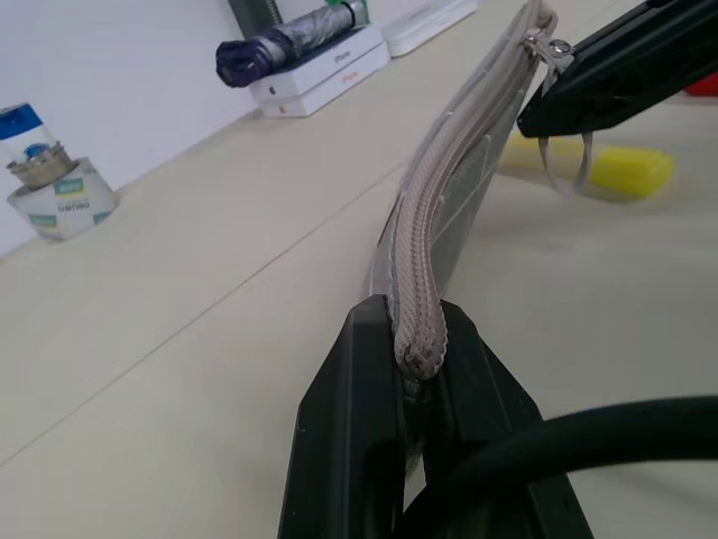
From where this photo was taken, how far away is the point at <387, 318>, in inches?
The point at <387, 318> sits about 2.9 inches away.
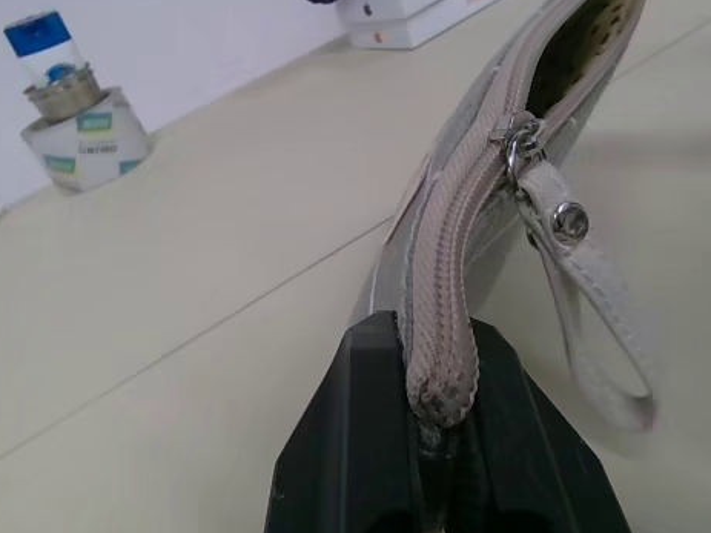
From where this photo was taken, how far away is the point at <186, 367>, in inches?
The point at <186, 367> sits about 9.7 inches away.
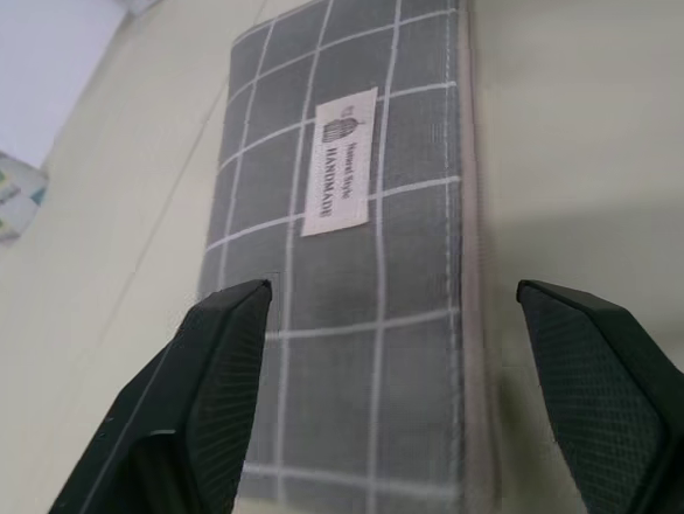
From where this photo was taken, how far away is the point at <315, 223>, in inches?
The point at <315, 223> sits about 6.1 inches away.
